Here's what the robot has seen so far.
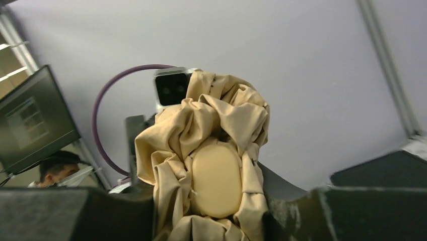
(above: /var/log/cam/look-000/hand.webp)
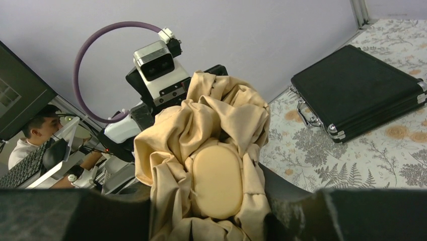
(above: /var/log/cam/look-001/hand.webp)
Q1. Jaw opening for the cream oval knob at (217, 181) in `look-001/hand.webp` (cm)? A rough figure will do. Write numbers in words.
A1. two centimetres

